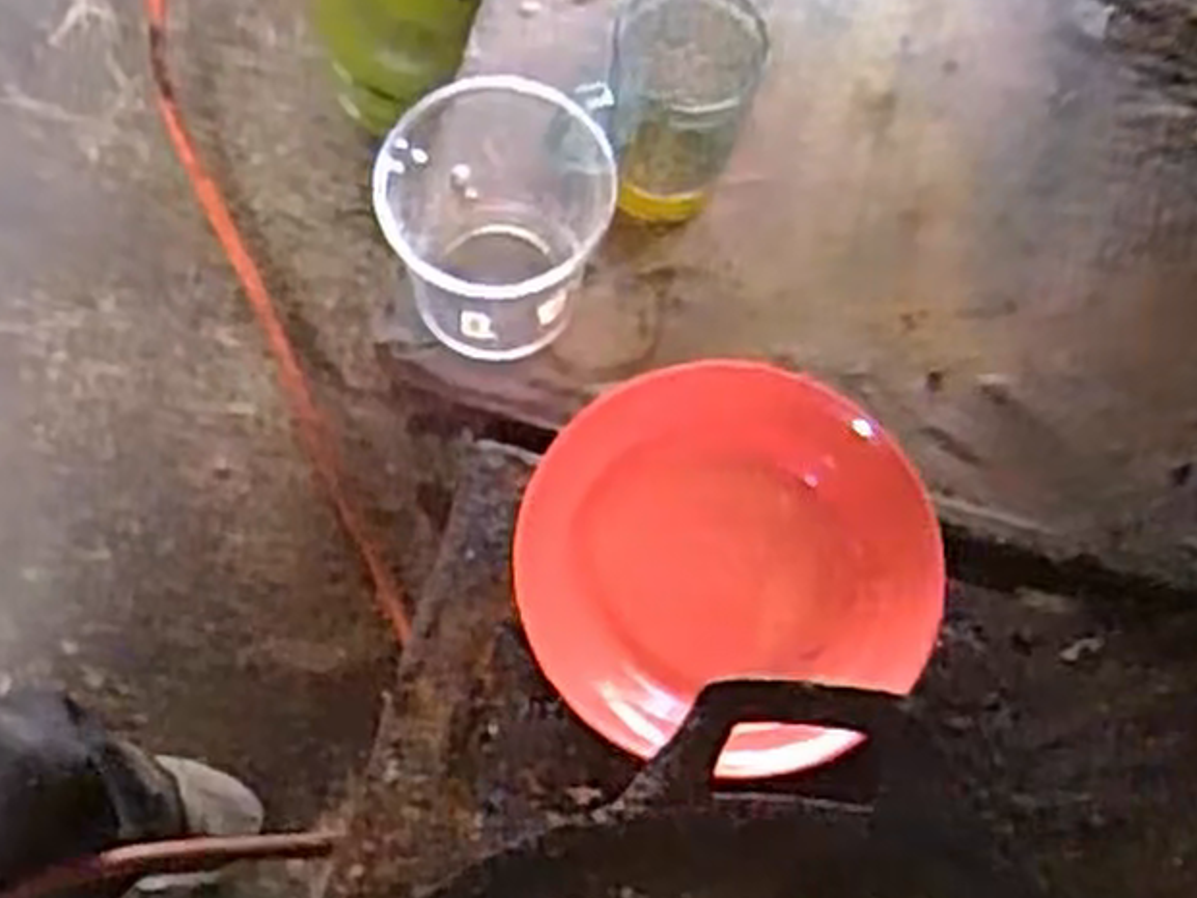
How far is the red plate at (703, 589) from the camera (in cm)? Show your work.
Edges: (511, 575), (946, 575)
Actual size ≈ 22.1 cm
Size in pixels = 946 - 511 = 435 px
Focal length ≈ 1530 px
Depth = focal length * actual size / size in pixels = 1530 * 22.1 / 435 = 77.7 cm
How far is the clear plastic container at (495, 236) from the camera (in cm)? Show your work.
Edges: (495, 74), (495, 363)
Actual size ≈ 14.7 cm
Size in pixels = 363 - 74 = 289 px
Depth = focal length * actual size / size in pixels = 1530 * 14.7 / 289 = 77.8 cm
